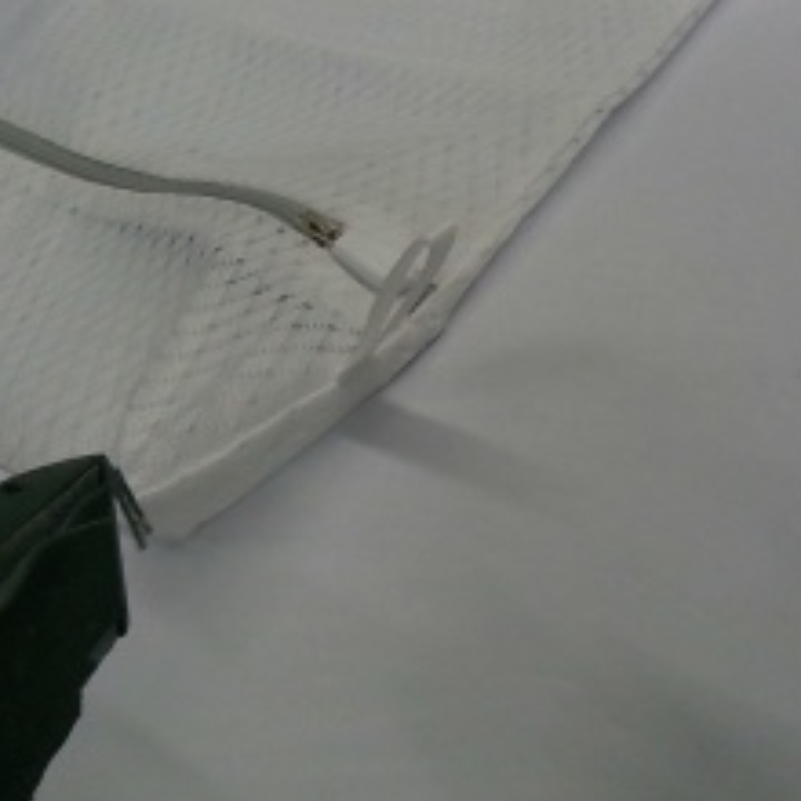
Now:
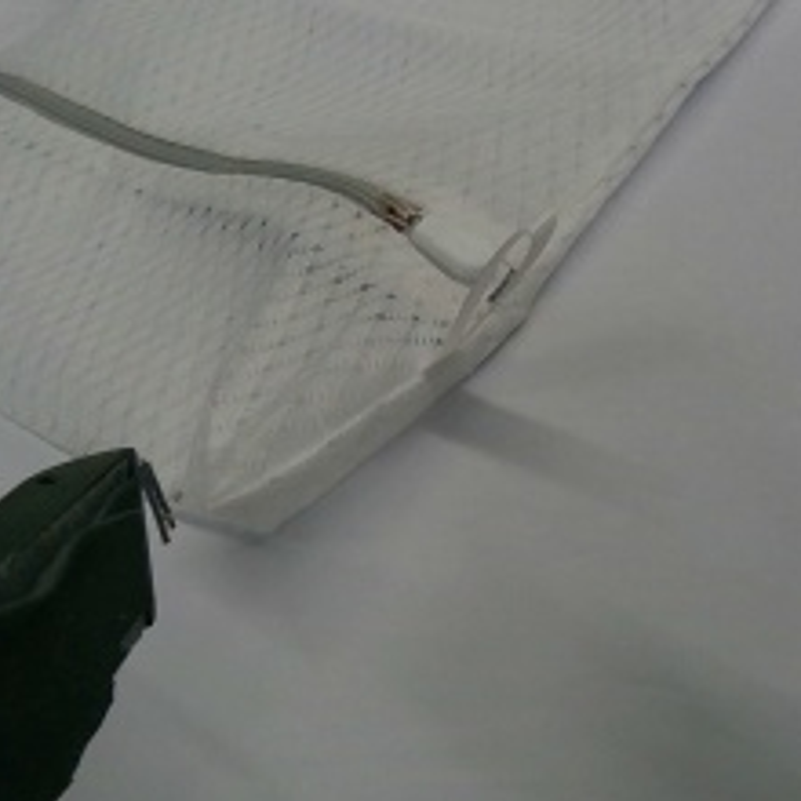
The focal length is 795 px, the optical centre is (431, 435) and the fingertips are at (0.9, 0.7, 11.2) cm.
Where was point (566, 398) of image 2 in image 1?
[481, 405]
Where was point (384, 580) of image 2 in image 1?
[308, 583]
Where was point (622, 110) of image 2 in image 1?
[541, 134]
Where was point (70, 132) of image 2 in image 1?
[9, 154]
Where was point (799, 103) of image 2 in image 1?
[711, 128]
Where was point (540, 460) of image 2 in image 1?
[462, 466]
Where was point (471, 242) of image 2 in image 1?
[388, 255]
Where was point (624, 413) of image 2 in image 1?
[538, 418]
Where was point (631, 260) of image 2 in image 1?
[547, 273]
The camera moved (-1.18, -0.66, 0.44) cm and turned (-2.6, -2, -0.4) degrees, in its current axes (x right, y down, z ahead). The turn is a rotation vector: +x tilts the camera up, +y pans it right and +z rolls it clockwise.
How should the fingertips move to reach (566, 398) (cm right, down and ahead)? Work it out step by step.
In image 1: (481, 405)
Lens distortion: small
Without the rotation = (481, 405) rotated by (2.6, 2, 0.4) degrees = (509, 369)
Disparity in x = 509 - 566 = -57 px
Pixels from centre = 509 - 431 = 78 px
Depth = (focal length * move right - pixels from centre * move ahead) / disparity = (795 * (-1.18) - 78 * 0.44) / (-57) = (-938.1 - 34.32) / (-57) = -972.42 / (-57) = 17.1 cm
Right of the camera = (x - centre x) * depth / focal length = (566 - 431) * 17.1 / 795 = 2.9 cm
Down from the camera = (y - centre y) * depth / focal length = (398 - 435) * 17.1 / 795 = -0.8 cm
Offset = (right, down, depth) - fingertips = (2.9, -0.8, 17.1) - (0.9, 0.7, 11.2) = (2.0, -1.5, 5.9) cm
Between the fingers? no
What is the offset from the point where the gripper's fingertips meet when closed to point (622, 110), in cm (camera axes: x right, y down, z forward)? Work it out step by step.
In image 1: (541, 134)
Lens distortion: small
Without the rotation = (541, 134) rotated by (2.6, 2, 0.4) degrees = (574, 91)
Disparity in x = 574 - 622 = -48 px
Pixels from centre = 574 - 431 = 143 px
Depth = (focal length * move right - pixels from centre * move ahead) / disparity = (795 * (-1.18) - 143 * 0.44) / (-48) = (-938.1 - 62.92) / (-48) = -1001.02 / (-48) = 20.9 cm
Right of the camera = (x - centre x) * depth / focal length = (622 - 431) * 20.9 / 795 = 5.0 cm
Down from the camera = (y - centre y) * depth / focal length = (110 - 435) * 20.9 / 795 = -8.5 cm
Offset = (right, down, depth) - fingertips = (5.0, -8.5, 20.9) - (0.9, 0.7, 11.2) = (4.1, -9.2, 9.7) cm
Between the fingers? no
